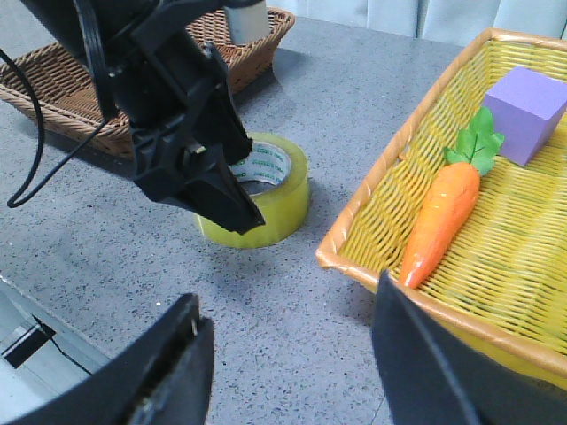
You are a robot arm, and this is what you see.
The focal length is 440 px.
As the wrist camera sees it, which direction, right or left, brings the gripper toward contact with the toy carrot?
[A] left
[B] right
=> [B] right
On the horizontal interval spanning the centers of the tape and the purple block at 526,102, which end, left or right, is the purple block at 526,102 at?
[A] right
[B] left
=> [A] right
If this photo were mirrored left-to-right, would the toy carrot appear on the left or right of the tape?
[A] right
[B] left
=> [B] left
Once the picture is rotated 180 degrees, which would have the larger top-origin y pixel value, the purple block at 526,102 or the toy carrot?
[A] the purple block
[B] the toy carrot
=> [A] the purple block
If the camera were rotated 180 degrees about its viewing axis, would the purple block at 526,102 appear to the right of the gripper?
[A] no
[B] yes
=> [A] no
